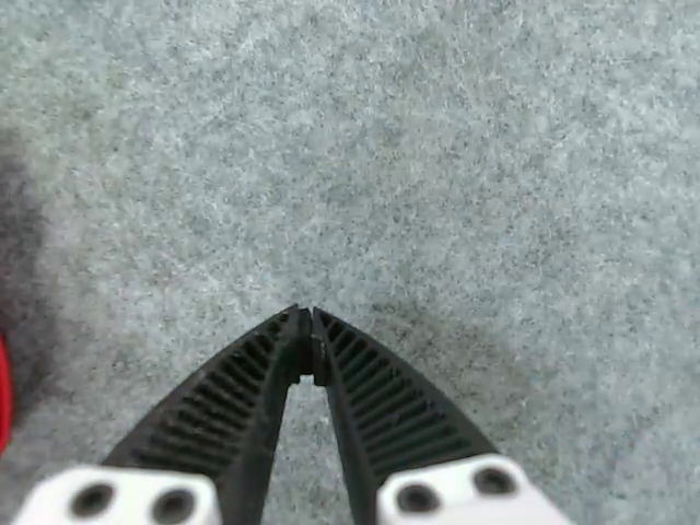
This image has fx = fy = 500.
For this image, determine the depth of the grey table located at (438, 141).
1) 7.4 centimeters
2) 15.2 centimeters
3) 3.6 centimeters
2) 15.2 centimeters
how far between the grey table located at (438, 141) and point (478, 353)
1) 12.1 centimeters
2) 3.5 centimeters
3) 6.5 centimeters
3) 6.5 centimeters
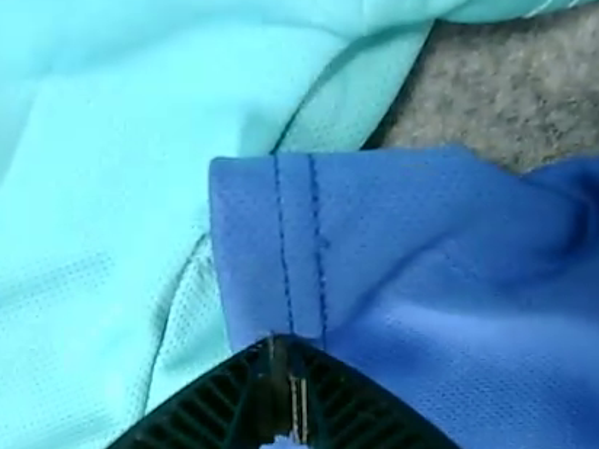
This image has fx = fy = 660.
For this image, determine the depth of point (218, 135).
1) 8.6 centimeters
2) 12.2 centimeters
2) 12.2 centimeters
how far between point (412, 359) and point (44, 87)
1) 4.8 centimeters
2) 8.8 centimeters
2) 8.8 centimeters
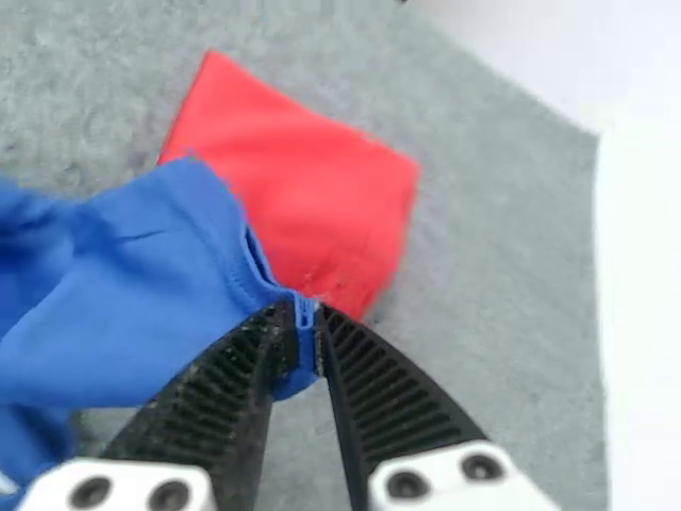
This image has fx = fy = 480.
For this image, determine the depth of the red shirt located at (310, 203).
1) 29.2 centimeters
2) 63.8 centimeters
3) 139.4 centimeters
1) 29.2 centimeters
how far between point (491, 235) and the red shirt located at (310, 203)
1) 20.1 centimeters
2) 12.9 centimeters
1) 20.1 centimeters
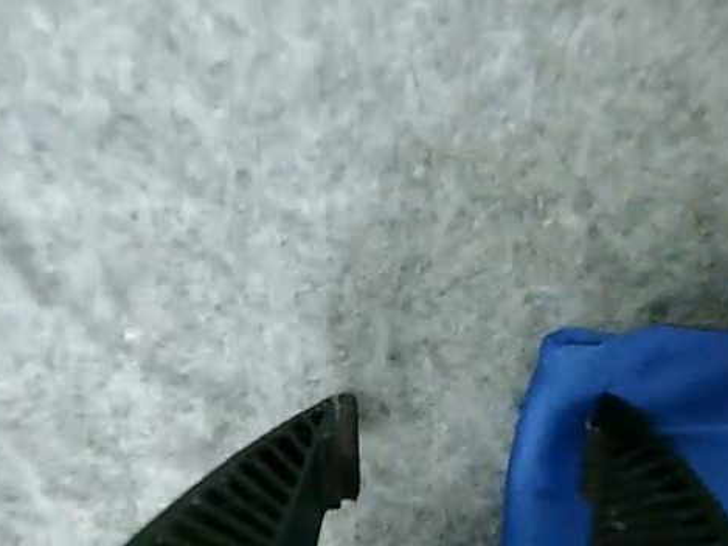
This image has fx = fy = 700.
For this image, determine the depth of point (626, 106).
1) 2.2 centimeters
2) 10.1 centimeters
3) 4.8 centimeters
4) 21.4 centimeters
2) 10.1 centimeters
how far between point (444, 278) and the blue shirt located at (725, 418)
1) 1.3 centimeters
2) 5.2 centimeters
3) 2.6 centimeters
2) 5.2 centimeters
